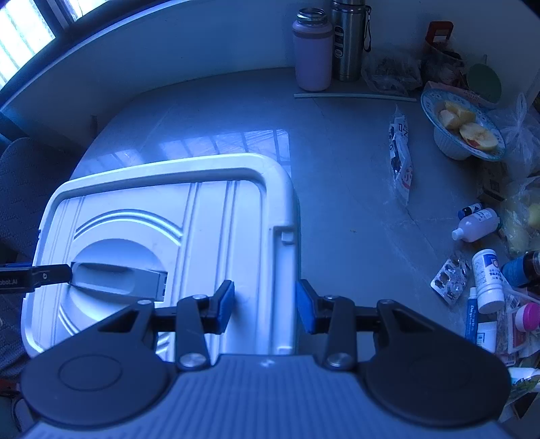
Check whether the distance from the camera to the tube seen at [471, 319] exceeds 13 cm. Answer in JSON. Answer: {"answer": true}
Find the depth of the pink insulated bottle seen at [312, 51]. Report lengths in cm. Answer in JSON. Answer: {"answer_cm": 39.1}
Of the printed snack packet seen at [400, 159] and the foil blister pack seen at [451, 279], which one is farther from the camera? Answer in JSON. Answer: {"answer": "printed snack packet"}
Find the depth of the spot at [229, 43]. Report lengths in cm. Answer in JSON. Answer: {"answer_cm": 45.8}
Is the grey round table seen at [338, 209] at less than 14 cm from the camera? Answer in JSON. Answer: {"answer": false}
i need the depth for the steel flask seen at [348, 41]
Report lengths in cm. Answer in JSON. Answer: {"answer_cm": 39.4}
